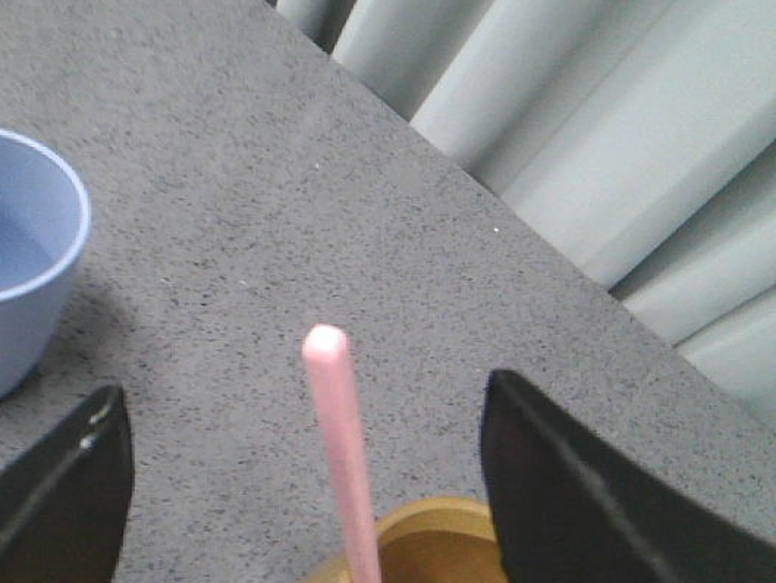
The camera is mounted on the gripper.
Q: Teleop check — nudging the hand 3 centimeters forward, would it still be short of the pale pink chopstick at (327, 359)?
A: no
